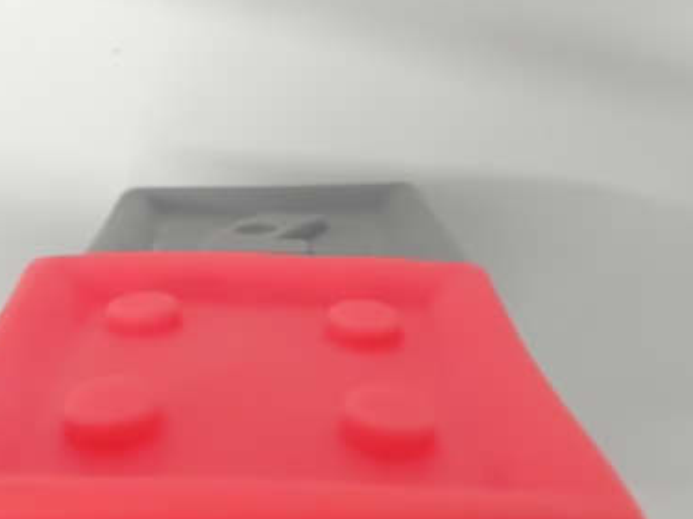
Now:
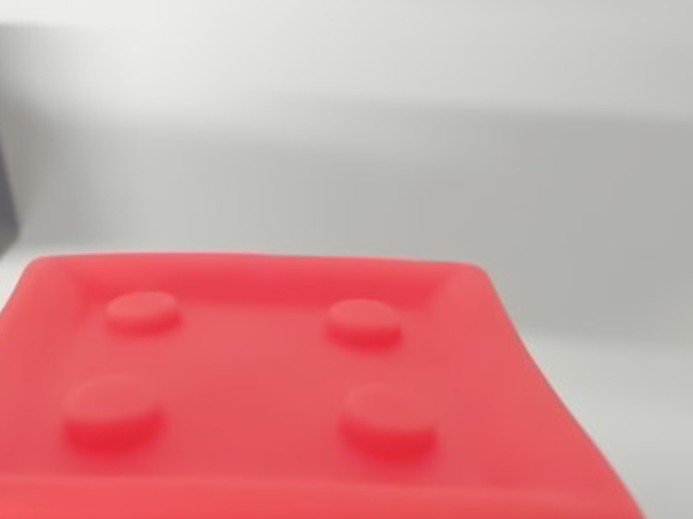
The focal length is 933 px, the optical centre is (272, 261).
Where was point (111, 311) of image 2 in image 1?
moved
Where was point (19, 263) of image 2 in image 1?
hidden
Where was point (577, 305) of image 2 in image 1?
out of view
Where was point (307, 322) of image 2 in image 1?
moved
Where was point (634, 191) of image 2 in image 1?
out of view
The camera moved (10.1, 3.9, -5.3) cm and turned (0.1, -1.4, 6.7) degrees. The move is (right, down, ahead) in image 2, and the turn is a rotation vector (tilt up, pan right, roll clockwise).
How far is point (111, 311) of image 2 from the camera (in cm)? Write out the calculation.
Same point in image 1: it moved, so can't triangulate
Estimated depth ≈ 9.3 cm
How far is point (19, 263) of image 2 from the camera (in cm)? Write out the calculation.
Same point in image 1: hidden, so can't triangulate
Estimated depth ≈ 24.2 cm
